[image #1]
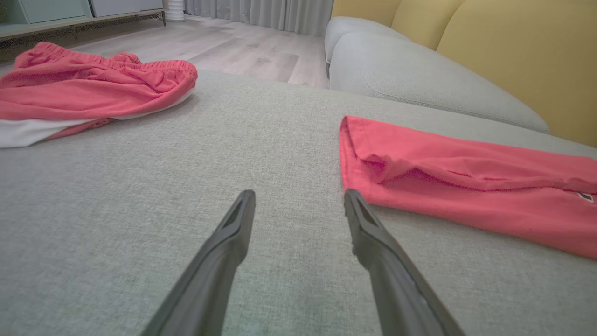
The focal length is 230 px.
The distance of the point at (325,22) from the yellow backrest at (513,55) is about 2945 mm.
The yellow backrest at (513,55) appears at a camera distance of 803 mm.
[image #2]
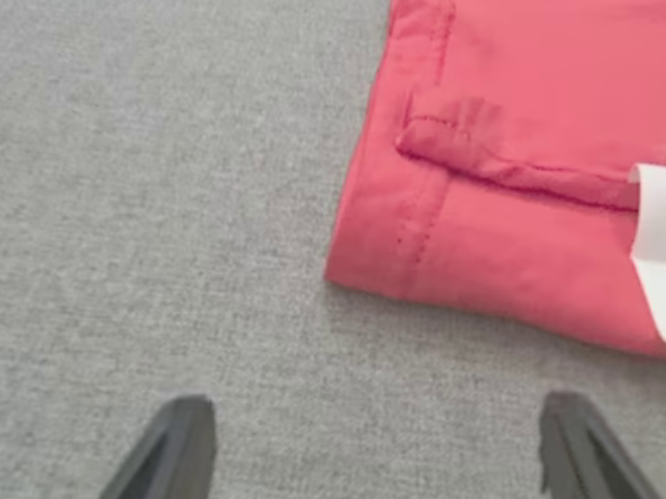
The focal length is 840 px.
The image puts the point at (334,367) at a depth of 156 mm.
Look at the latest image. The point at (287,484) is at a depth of 136 mm.
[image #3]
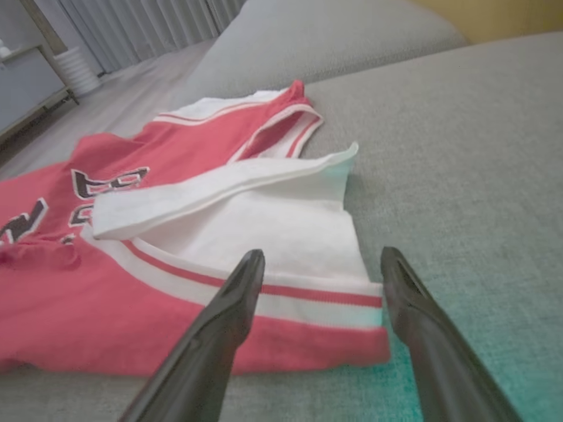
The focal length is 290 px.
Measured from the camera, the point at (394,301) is 81 mm away.
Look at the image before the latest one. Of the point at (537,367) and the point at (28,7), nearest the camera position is the point at (537,367).
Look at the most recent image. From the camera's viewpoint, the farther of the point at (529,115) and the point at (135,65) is the point at (135,65).
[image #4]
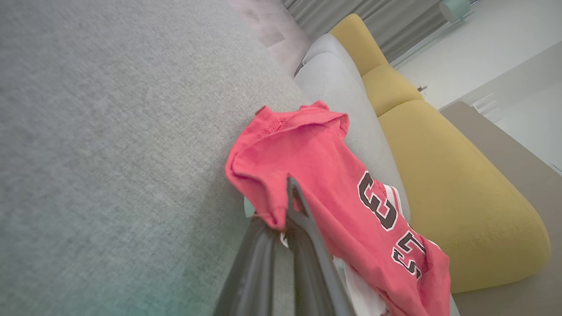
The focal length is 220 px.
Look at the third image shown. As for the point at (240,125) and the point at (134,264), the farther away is the point at (240,125).
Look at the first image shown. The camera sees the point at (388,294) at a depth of 67 mm.
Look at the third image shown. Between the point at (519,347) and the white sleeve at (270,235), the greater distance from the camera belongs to the white sleeve at (270,235).
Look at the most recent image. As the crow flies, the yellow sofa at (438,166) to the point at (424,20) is 3100 mm.
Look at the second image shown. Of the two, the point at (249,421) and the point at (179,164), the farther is the point at (179,164).
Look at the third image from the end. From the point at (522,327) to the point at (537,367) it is 10 mm.
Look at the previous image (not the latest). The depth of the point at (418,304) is 74 mm.
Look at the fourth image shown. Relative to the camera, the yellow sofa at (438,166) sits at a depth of 892 mm.
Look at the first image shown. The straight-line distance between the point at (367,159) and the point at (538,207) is 157 mm.
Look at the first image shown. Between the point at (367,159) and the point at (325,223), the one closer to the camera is the point at (325,223).
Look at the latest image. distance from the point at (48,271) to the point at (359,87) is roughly 1392 mm
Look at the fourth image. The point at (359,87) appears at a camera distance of 1248 mm.
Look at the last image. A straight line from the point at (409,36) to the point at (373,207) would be 3767 mm long.
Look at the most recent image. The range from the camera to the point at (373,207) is 248 mm.
